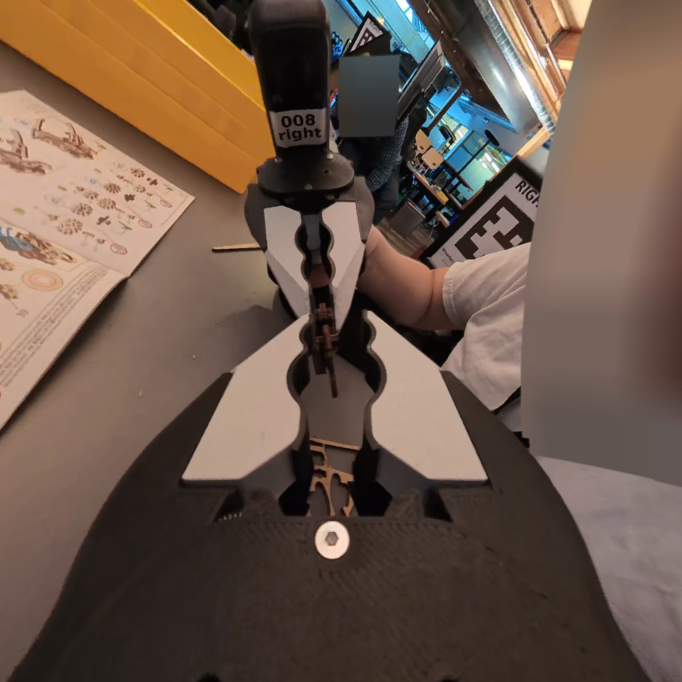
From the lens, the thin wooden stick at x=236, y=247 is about 30.3 cm away.
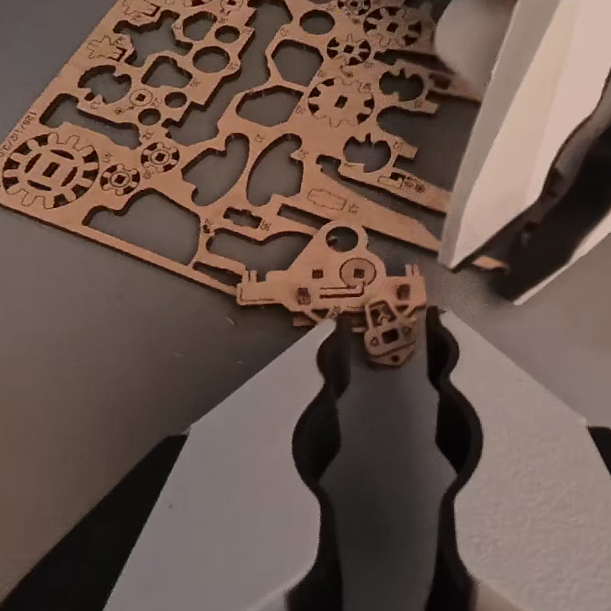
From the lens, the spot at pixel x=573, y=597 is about 6.1 cm away.
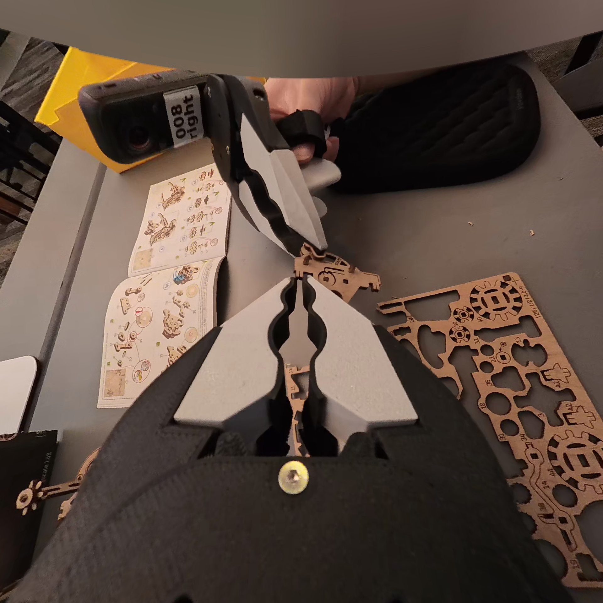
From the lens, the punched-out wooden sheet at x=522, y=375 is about 15.8 cm away.
